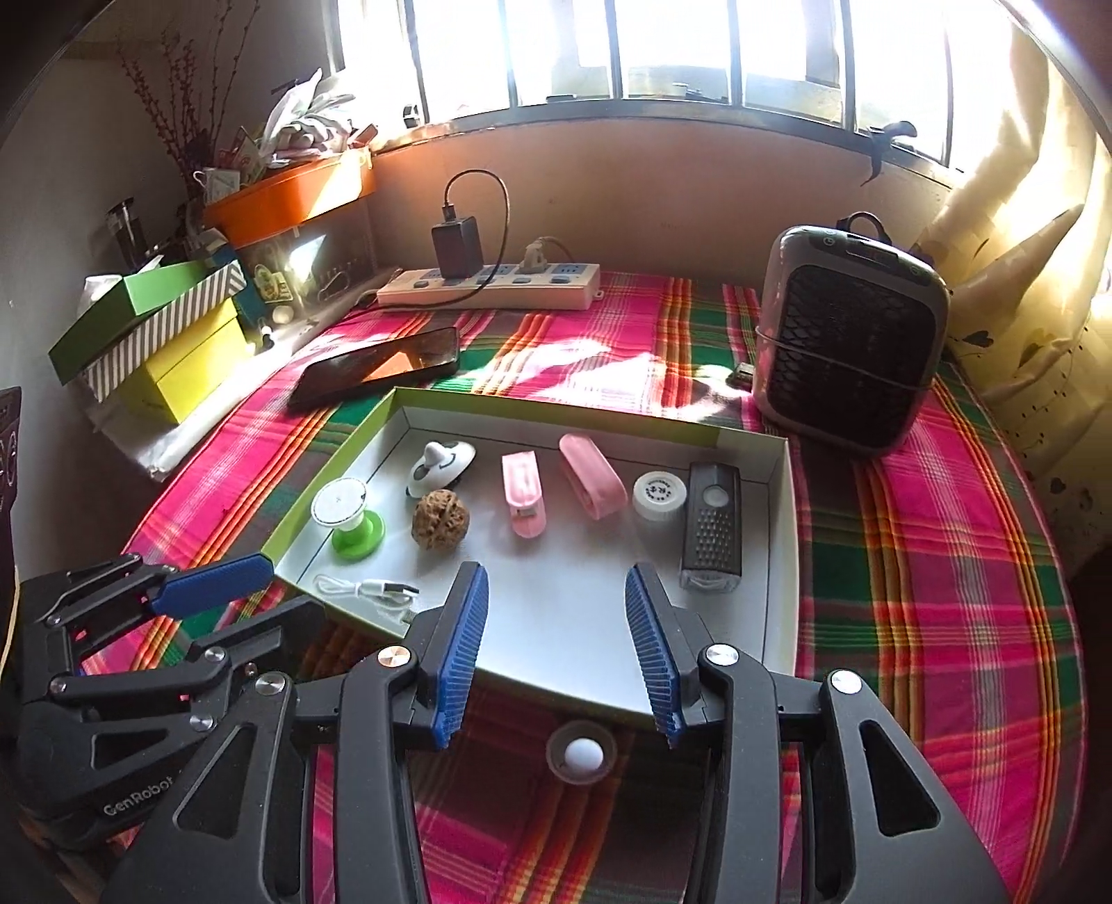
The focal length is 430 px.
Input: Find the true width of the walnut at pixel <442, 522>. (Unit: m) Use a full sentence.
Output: The span of the walnut at pixel <442, 522> from edge to edge is 0.027 m.
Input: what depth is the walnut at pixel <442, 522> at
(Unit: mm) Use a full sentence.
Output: From the viewpoint of this photo, the walnut at pixel <442, 522> is 201 mm away.
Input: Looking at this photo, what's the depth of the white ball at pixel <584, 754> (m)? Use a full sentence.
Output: The estimated depth of the white ball at pixel <584, 754> from the camera is 0.116 m.
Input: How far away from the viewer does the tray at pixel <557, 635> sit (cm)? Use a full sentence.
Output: Along the camera's viewing axis, the tray at pixel <557, 635> is 17.8 cm out.
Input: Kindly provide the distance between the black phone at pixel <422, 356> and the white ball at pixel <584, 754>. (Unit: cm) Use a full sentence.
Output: The direct distance between the black phone at pixel <422, 356> and the white ball at pixel <584, 754> works out to 31.8 cm.
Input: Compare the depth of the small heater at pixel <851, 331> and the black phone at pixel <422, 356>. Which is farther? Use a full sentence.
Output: Looking at the small heater at pixel <851, 331> and the black phone at pixel <422, 356>, the one further back is the black phone.
